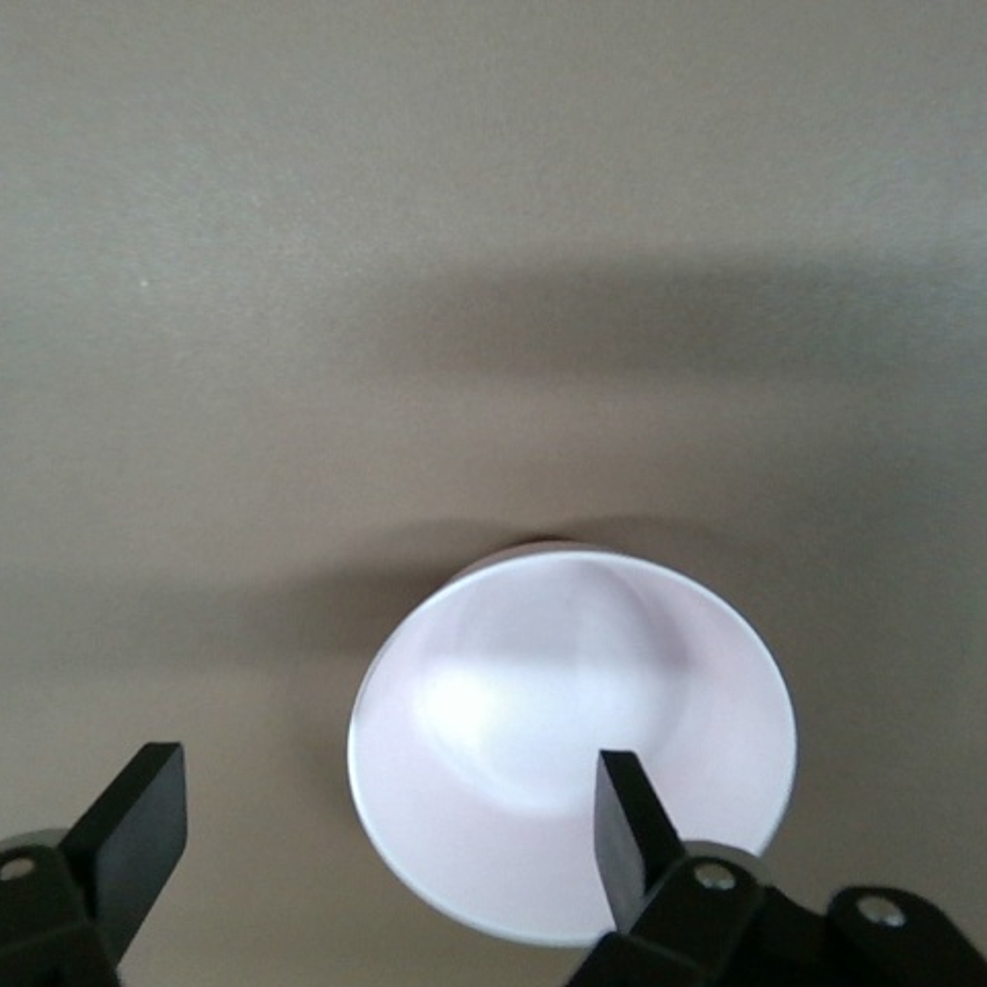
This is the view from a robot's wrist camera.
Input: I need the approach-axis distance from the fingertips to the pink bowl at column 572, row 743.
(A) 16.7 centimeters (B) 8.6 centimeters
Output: (B) 8.6 centimeters
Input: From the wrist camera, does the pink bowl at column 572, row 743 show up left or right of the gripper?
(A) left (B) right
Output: (B) right
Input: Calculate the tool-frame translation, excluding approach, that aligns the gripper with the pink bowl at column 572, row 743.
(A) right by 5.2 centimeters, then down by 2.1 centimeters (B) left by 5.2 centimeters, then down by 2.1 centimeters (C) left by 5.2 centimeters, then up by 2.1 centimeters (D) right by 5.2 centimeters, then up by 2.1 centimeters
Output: (A) right by 5.2 centimeters, then down by 2.1 centimeters
